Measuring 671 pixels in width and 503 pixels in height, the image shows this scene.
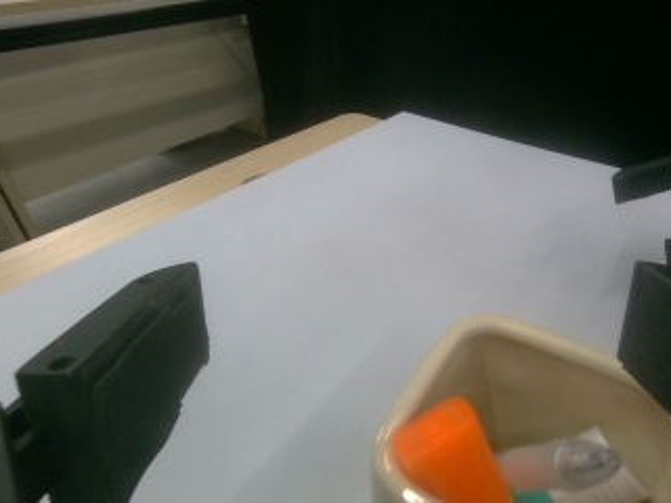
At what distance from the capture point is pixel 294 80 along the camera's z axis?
153.2cm

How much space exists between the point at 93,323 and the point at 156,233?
369mm

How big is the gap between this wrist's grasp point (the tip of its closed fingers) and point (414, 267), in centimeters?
25.7

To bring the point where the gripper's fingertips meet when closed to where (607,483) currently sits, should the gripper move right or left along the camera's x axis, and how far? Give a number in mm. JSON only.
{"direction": "right", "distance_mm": 69}

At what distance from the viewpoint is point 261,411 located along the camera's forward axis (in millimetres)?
264

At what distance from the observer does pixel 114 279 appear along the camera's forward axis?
36.8cm

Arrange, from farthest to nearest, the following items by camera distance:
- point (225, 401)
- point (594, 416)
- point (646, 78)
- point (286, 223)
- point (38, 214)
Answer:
1. point (38, 214)
2. point (646, 78)
3. point (286, 223)
4. point (225, 401)
5. point (594, 416)

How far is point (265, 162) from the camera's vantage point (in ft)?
1.908

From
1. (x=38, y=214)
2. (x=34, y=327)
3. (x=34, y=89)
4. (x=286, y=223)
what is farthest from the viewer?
(x=38, y=214)

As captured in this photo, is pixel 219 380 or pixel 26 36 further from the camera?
pixel 26 36

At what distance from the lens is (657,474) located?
139 millimetres

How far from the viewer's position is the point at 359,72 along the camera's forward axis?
1229 mm

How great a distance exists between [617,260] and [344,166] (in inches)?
11.47

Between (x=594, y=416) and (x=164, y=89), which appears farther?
(x=164, y=89)

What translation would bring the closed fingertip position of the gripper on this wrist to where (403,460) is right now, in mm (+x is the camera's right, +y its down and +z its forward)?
(0, 50, 11)

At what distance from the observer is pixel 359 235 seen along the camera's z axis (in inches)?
15.93

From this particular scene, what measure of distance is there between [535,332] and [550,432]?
0.049m

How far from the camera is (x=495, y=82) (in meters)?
0.797

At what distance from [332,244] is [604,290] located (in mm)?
220

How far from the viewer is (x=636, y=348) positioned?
0.275 feet

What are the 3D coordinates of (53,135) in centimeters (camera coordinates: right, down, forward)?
(-80.0, -33.2, 134.0)

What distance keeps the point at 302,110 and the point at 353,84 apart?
34.7 centimetres

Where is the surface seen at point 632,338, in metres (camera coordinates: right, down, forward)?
(0.058, 0.017, 0.085)

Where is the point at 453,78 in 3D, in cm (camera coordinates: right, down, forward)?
(23.6, -34.3, 88.3)

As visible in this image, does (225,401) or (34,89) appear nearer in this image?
(225,401)

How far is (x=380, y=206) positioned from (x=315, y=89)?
1.170 metres

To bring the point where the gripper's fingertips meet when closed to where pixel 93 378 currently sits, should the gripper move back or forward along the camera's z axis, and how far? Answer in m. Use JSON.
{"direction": "back", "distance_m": 0.050}
